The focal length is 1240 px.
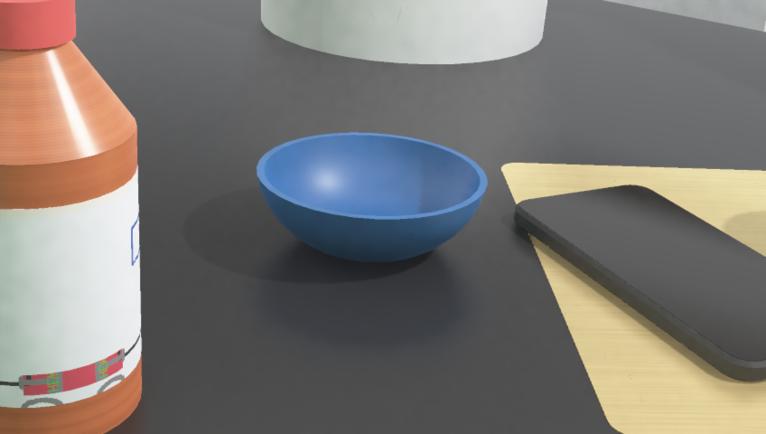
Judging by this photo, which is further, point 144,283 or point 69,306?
point 144,283

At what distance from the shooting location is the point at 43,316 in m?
0.356

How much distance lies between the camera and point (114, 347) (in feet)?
1.233

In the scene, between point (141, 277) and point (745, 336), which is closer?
point (745, 336)

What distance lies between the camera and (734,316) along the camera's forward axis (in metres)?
0.463

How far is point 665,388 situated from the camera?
1.404ft

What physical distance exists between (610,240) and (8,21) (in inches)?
10.88

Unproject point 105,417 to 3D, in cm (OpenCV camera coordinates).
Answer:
(-8.5, 6.2, 38.1)

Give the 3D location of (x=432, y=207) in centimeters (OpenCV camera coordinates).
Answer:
(2.1, -0.4, 53.8)

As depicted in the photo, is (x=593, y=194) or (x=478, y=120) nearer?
(x=593, y=194)

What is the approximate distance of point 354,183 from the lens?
1.809ft

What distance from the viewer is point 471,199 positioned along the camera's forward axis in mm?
492

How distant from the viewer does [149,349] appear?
1.416 feet

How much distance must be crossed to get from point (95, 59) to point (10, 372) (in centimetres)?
40.5

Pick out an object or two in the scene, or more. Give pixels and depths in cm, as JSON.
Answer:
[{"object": "phone", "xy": [663, 268], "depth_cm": 49.7}]

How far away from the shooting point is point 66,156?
34.1 centimetres

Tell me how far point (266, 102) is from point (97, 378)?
12.95 inches

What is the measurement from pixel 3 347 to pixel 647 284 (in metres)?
0.247
